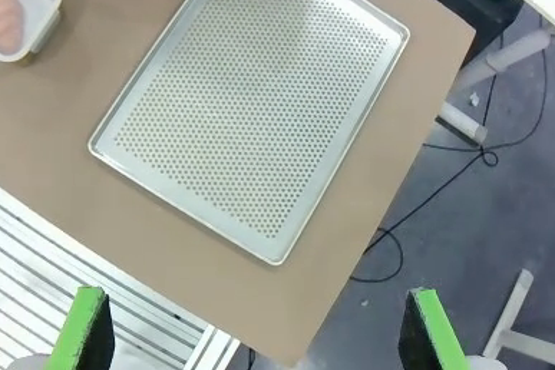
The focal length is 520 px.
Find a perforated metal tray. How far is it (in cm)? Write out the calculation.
Location: (257, 92)
Edges: (160, 35), (347, 150)
Span in the image = √((347 − 160)² + (150 − 35)²) = 220 px
Actual span ≈ 30.9 cm
Depth = focal length × actual span ÷ span in the image = 520 × 30.9 ÷ 220 = 73.0 cm
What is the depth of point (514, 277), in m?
1.690
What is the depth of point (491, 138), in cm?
174.1
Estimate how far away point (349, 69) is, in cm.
74.5
